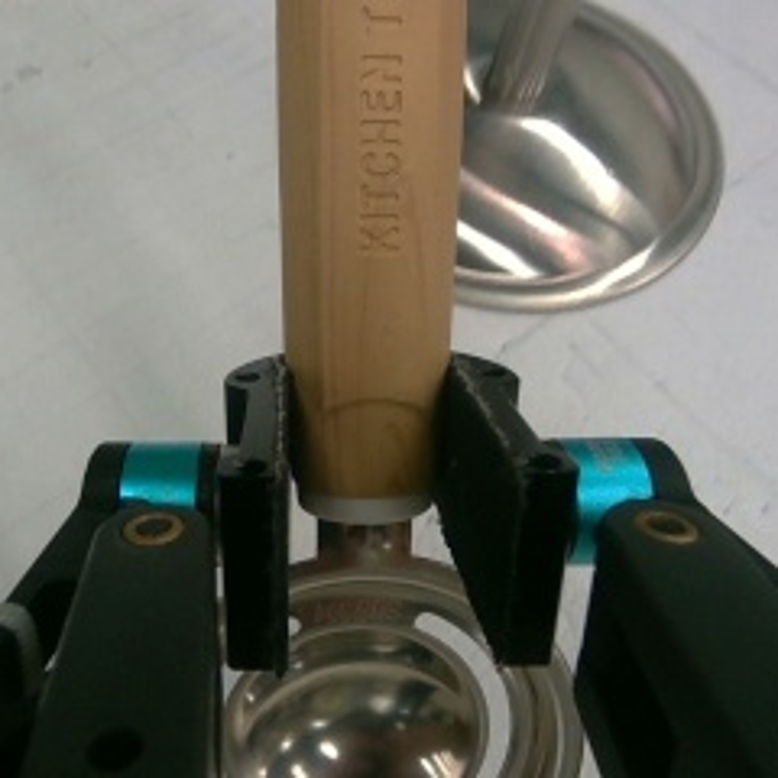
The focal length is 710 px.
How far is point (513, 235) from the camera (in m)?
0.217
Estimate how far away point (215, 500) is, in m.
0.078
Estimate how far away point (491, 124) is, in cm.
23.0
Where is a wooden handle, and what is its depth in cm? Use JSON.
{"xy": [367, 209], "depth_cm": 9.1}
